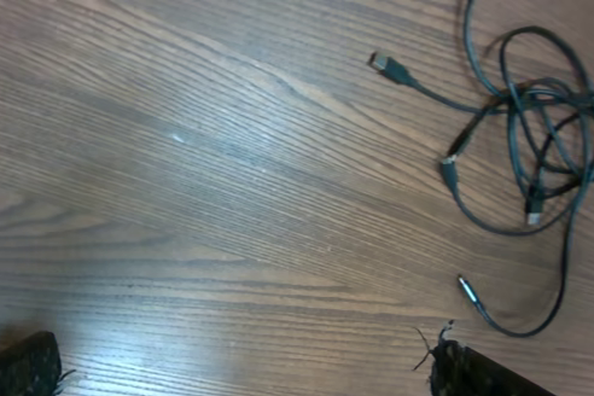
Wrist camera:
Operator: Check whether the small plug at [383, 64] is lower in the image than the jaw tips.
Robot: No.
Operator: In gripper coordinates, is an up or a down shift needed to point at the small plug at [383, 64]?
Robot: The gripper should go up.
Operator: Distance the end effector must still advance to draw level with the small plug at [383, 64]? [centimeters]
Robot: The small plug at [383, 64] is 30.1 cm ahead.
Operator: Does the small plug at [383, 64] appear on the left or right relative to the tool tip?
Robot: Right.
